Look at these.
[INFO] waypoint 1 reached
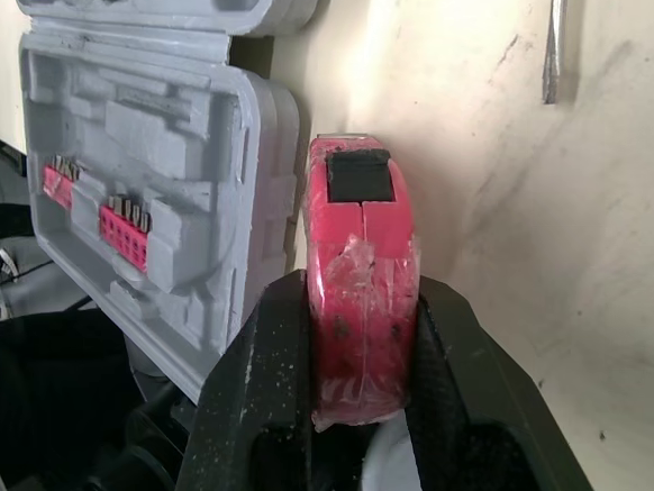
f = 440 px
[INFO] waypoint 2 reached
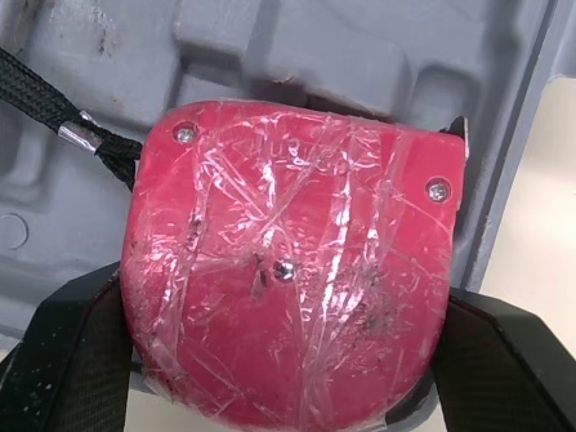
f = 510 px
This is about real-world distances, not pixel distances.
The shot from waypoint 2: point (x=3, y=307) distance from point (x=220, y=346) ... 49 mm
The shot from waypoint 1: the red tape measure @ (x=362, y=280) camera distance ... 73 mm
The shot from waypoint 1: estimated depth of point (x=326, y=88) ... 126 mm
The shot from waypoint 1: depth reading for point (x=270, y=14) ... 109 mm
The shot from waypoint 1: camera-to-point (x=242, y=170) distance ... 120 mm
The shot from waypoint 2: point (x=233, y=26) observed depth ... 101 mm
